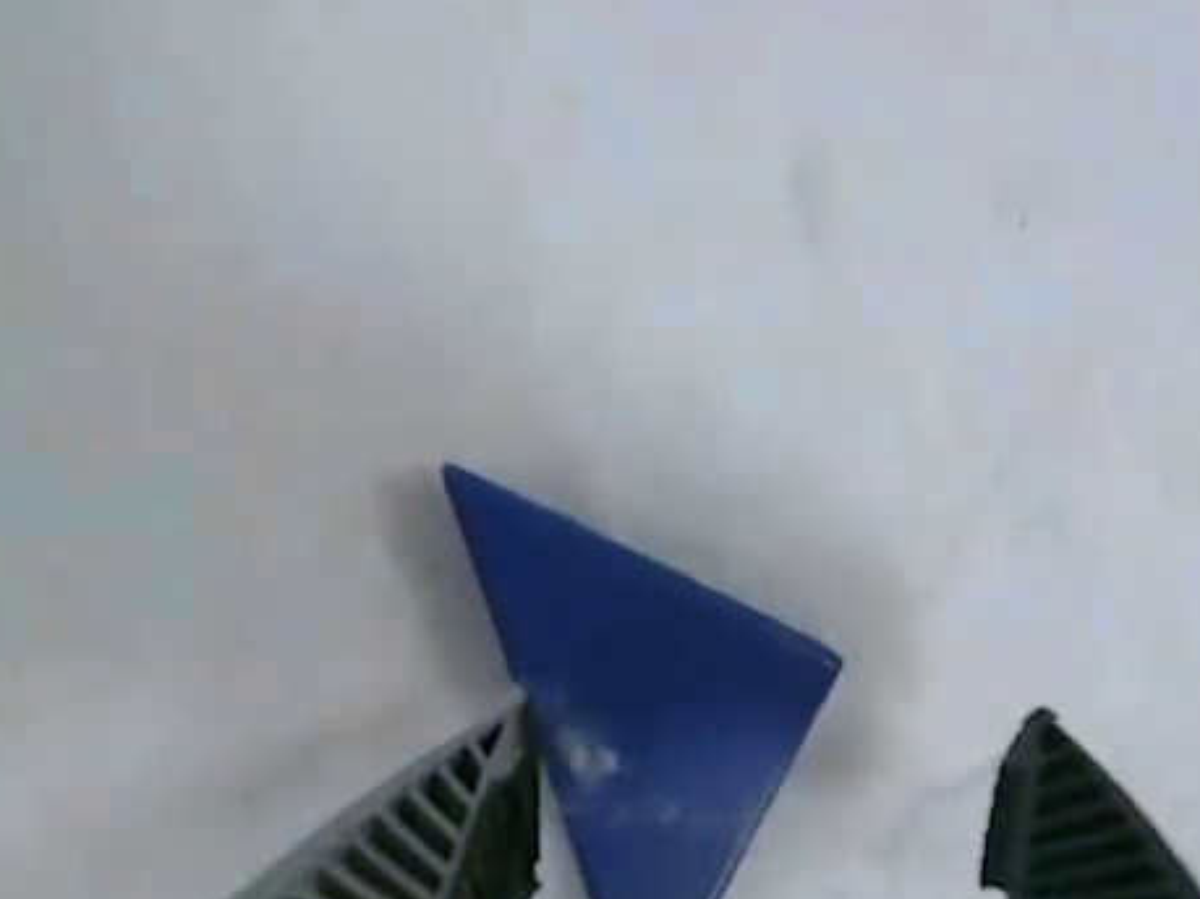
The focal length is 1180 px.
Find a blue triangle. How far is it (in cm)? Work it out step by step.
Position in the image: (649, 704)
Edge pixels: (542, 750), (830, 648)
Apparent size = sqrt((830 - 542)^2 + (750 - 648)^2) = 306 px
True size ≈ 3.1 cm
Depth = focal length * true size / apparent size = 1180 * 3.1 / 306 = 12.0 cm
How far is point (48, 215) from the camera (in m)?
0.118
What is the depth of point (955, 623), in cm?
12.9
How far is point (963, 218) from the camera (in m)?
0.123
